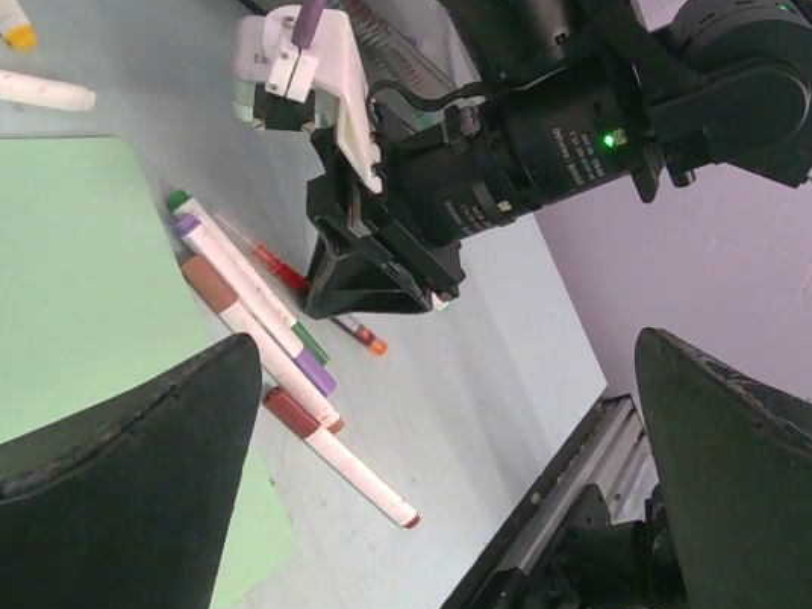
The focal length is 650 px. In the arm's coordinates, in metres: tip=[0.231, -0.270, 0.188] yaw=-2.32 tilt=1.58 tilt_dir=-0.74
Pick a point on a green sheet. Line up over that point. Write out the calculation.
Green sheet: pixel (0, 302)
Where the gripper would land: (43, 512)
Offset right in the image ~ -0.045 m
Offset up in the image ~ 0.066 m
Image right, in the arm's axes = (cos(yaw), sin(yaw)) = (cos(-2.32), sin(-2.32)) = (-0.681, -0.732)
Image up, in the arm's axes = (-sin(yaw), cos(yaw)) = (0.732, -0.681)
Move = offset right * image right + offset up * image up = -0.045 * (-0.681, -0.732) + 0.066 * (0.732, -0.681) = (0.079, -0.012) m
Target = tip + move = (0.231, -0.270) + (0.079, -0.012) = (0.310, -0.282) m
Distance to move = sqrt(0.079**2 + (-0.012)**2) = 0.080 m
Lined up before moving (within 0.02 m)? 0.080 >= 0.02, so no
